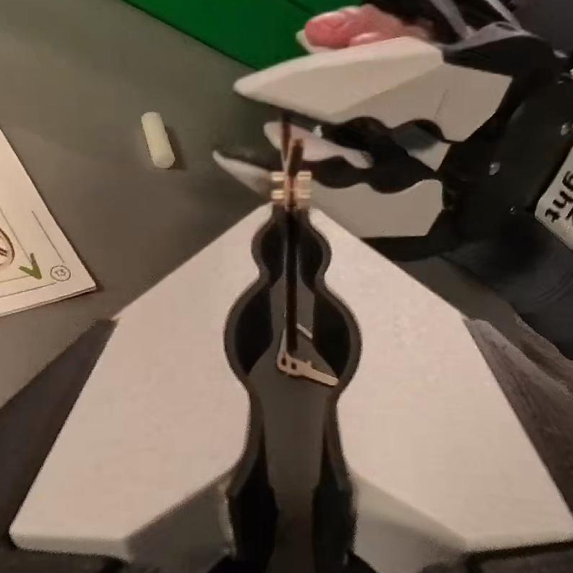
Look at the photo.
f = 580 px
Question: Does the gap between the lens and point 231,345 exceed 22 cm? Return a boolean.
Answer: False

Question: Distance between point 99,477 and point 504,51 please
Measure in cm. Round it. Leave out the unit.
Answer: 18

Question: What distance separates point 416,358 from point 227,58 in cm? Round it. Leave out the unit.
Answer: 31

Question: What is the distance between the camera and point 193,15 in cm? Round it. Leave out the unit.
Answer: 33

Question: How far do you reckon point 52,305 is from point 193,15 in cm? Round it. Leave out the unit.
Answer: 22

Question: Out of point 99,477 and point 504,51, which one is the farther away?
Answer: point 504,51

